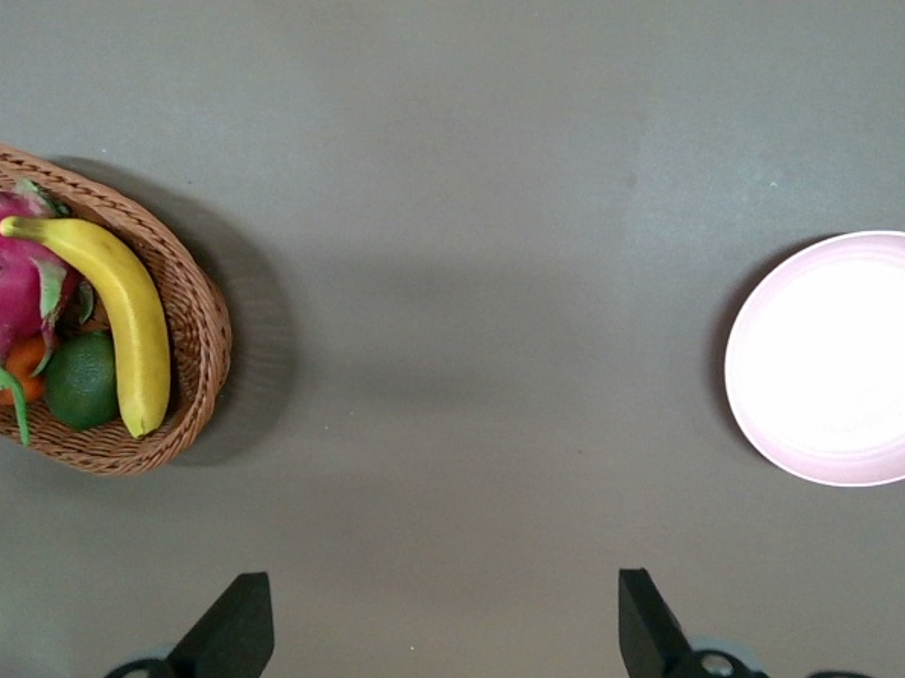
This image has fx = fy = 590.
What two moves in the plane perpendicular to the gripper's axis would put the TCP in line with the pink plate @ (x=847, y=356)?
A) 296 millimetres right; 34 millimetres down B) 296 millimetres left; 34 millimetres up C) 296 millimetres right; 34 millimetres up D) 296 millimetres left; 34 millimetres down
C
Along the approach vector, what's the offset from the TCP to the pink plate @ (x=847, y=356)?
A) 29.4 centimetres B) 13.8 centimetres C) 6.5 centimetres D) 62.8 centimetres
A
